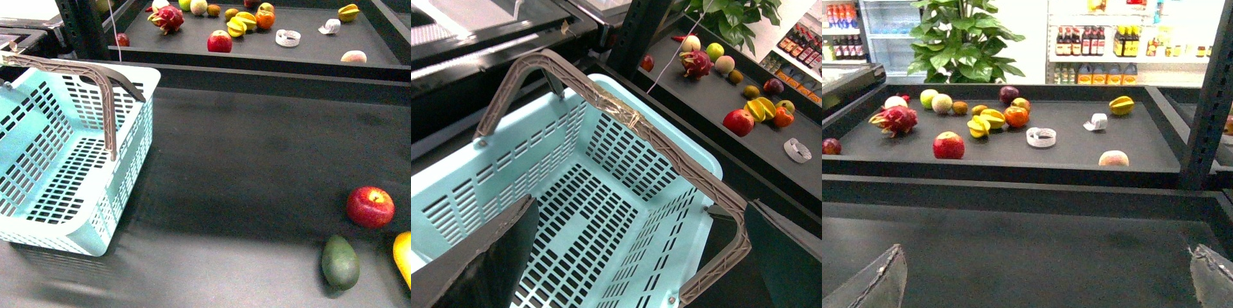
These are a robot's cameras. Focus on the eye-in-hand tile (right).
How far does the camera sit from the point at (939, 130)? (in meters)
The depth of the point at (939, 130) is 1.250 m.
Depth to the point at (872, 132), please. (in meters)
The camera is separated from the point at (872, 132) by 1.237 m.
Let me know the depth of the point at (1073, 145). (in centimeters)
In camera coordinates, the point at (1073, 145) has a depth of 112.8 cm.
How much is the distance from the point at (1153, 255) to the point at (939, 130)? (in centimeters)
Between the point at (1153, 255) and the point at (939, 130), the distance is 84.6 cm.
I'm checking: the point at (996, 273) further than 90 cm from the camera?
No
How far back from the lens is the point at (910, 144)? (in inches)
The point at (910, 144) has a depth from the camera of 45.1 in.
